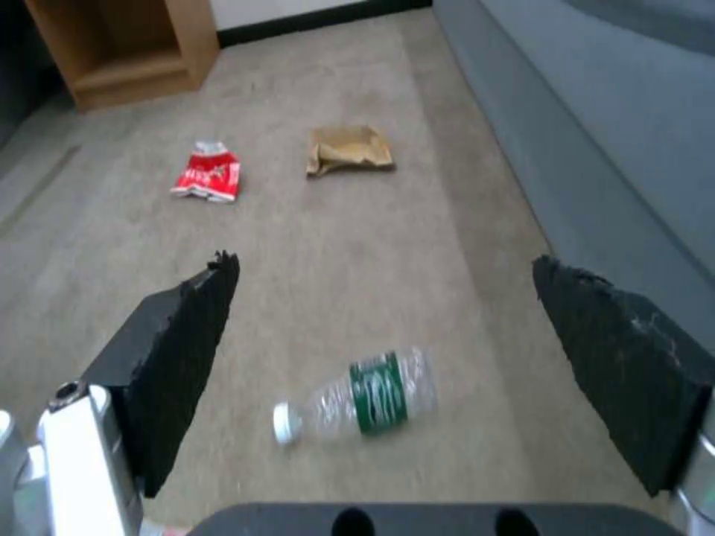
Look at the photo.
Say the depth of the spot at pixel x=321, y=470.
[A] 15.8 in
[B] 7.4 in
A
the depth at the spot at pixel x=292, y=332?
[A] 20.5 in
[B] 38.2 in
A
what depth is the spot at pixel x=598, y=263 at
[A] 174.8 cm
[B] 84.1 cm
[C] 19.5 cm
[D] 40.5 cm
D
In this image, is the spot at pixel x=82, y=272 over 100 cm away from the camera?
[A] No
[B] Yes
A
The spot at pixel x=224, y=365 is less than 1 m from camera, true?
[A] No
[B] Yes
B
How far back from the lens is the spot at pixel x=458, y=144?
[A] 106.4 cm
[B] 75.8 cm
B
